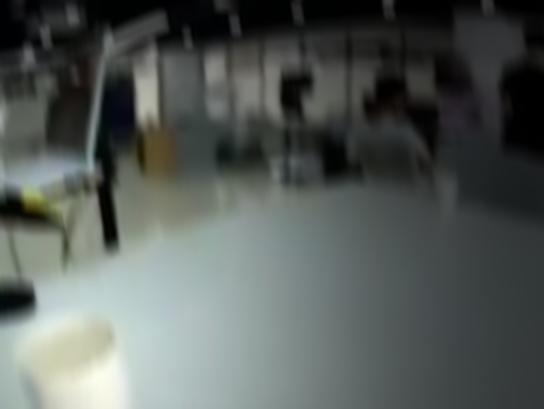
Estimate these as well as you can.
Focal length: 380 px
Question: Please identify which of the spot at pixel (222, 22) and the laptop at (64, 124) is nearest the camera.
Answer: Of the two, the spot at pixel (222, 22) and the laptop at (64, 124), the one nearest the camera is the laptop at (64, 124).

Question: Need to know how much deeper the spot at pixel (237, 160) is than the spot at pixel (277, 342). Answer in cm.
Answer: The depth of the spot at pixel (237, 160) exceeds that of the spot at pixel (277, 342) by 496 cm.

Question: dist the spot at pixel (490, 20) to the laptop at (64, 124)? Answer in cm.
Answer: The real-world distance between the spot at pixel (490, 20) and the laptop at (64, 124) is approximately 519 cm.

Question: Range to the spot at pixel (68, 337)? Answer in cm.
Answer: In camera coordinates, the spot at pixel (68, 337) has a depth of 23 cm.

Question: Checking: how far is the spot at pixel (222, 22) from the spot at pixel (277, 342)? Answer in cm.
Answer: The real-world distance between the spot at pixel (222, 22) and the spot at pixel (277, 342) is approximately 597 cm.

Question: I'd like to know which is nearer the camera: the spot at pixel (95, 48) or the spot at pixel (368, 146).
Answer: Looking at the spot at pixel (95, 48) and the spot at pixel (368, 146), the camera sits closer to the spot at pixel (95, 48).

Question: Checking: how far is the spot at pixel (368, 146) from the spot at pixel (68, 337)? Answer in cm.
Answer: The distance of the spot at pixel (368, 146) from the spot at pixel (68, 337) is about 229 cm.

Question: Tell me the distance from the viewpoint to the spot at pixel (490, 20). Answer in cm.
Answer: The spot at pixel (490, 20) lies at roughly 403 cm from the camera.

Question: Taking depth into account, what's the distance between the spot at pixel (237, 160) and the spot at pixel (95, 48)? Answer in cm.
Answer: Going straight from the spot at pixel (237, 160) to the spot at pixel (95, 48) covers 478 cm.

